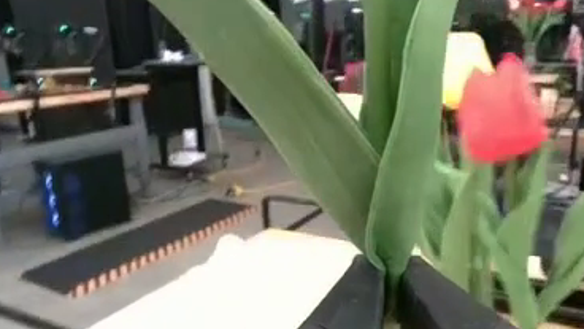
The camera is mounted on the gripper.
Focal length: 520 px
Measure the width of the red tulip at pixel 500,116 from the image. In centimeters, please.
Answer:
Probably around 3.4 cm.
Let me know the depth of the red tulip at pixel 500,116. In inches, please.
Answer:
8.6 in from the camera.
